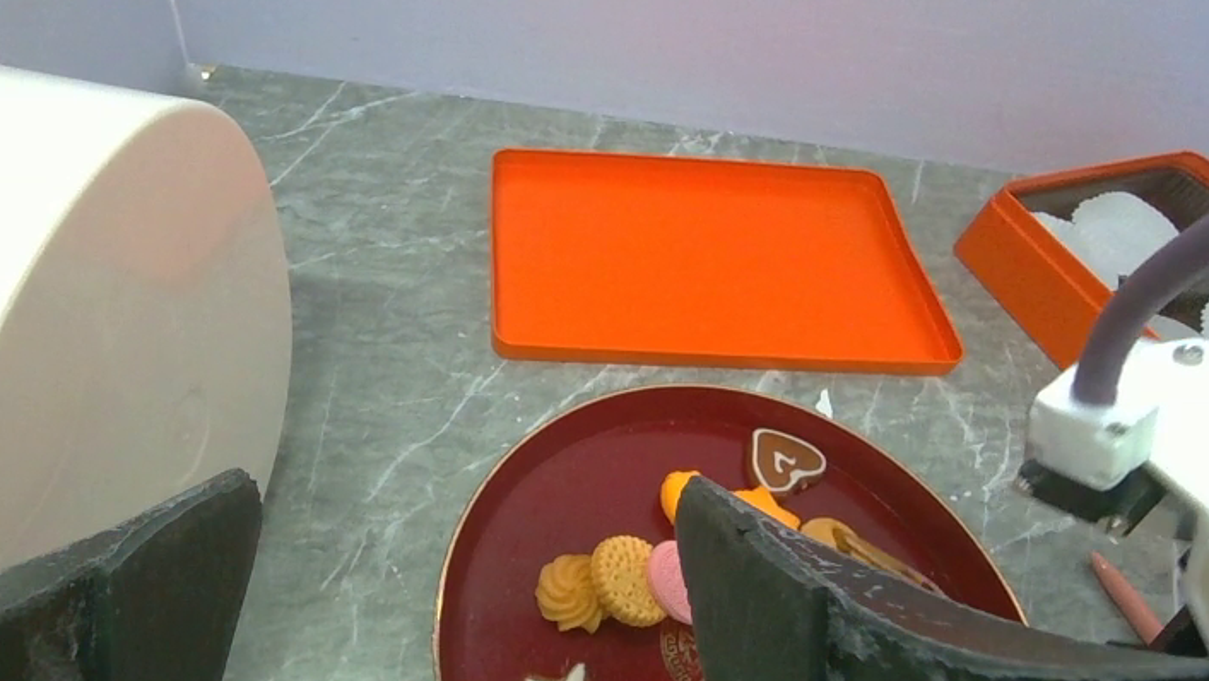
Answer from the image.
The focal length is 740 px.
Question: If a detector's box for the white cylinder located at 31,290 landed squarely on the heart, is the box displaced to the left or right of where it belongs?
Answer: right

Question: When passing the white cylinder located at 31,290 over to the heart, does the object travel leftward in the photo?
Answer: no

Question: If a depth image from this camera shows near things brighter, would the white cylinder located at 31,290 appear brighter than the heart?
Answer: yes

Question: If a depth cutoff kept only the closer of the heart and the white cylinder located at 31,290, would the heart be cut out?
Answer: yes

Question: If y increases upward from the bottom of the image, is the y of the white cylinder located at 31,290 minus the y of the heart negative or positive?
Answer: positive

